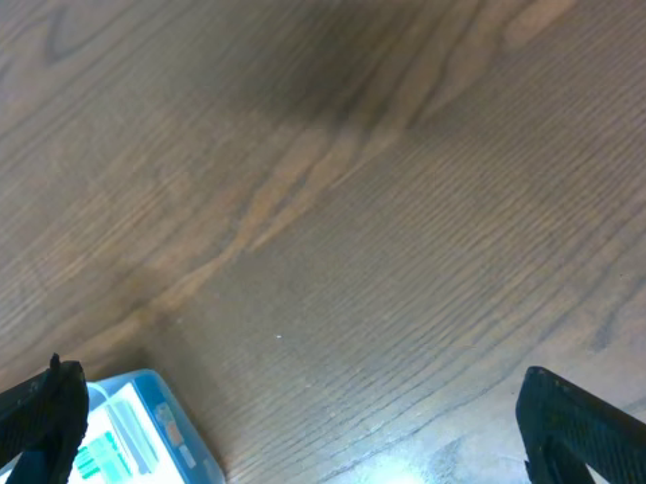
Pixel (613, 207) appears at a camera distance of 26.9 centimeters.
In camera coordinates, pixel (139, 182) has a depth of 34.2 centimeters.
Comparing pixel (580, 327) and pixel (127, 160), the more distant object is pixel (127, 160).
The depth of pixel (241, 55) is 32.9 centimeters.
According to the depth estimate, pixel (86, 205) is 35.2 centimeters from the camera.
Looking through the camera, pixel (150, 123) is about 34.3 centimeters away.
